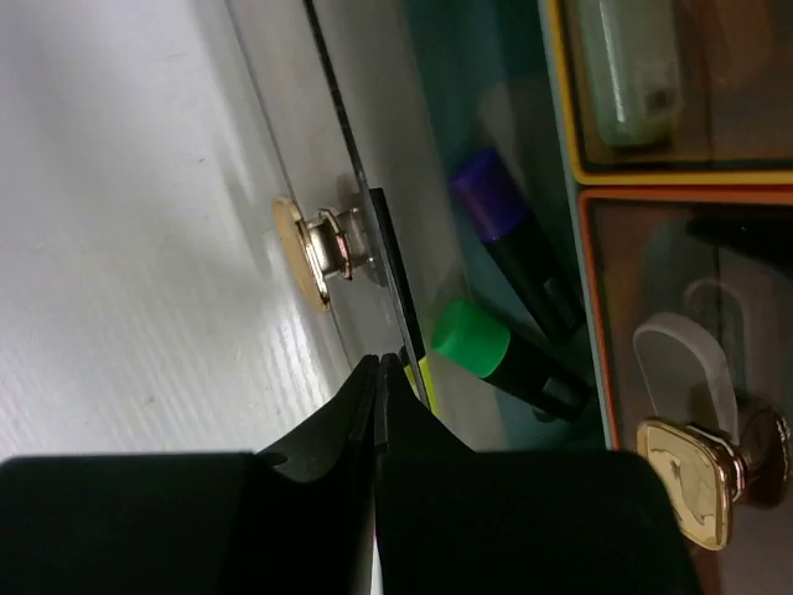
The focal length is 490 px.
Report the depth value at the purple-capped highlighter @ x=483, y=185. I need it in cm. 20.4 cm
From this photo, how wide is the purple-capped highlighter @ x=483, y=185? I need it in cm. 2.3 cm
